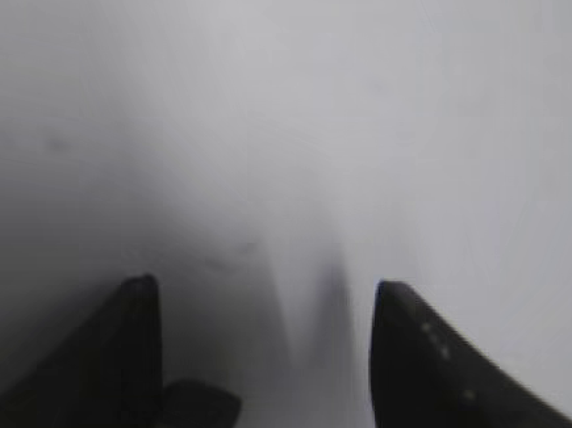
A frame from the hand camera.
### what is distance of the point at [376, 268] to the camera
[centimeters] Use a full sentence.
Measured from the camera, the point at [376, 268] is 13.6 centimeters away.

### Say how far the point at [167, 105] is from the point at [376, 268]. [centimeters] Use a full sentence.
Between the point at [167, 105] and the point at [376, 268], the distance is 5.6 centimeters.

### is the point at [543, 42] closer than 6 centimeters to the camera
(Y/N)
N

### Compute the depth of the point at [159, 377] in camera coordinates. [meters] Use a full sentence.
The depth of the point at [159, 377] is 0.117 meters.

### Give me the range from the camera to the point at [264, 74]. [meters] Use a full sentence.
The distance from the camera to the point at [264, 74] is 0.116 meters.

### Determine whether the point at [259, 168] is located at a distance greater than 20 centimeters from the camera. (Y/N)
N

